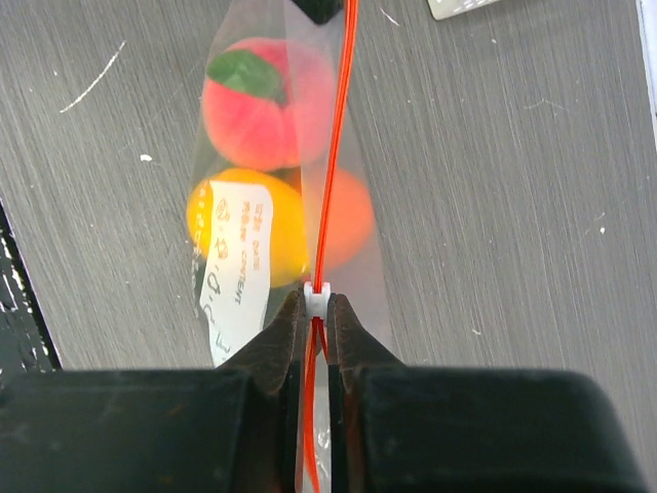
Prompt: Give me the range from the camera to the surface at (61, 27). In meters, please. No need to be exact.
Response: The surface at (61, 27) sits about 0.32 meters away.

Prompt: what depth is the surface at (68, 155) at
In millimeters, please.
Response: About 330 millimeters.

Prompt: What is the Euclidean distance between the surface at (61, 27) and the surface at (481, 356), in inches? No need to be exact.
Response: Around 20 inches.

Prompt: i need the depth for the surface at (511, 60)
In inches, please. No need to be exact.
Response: Somewhere near 17 inches.

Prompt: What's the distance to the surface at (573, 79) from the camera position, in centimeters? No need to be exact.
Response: It's roughly 46 centimeters from the lens.

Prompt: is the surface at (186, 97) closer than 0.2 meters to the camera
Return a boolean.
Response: false

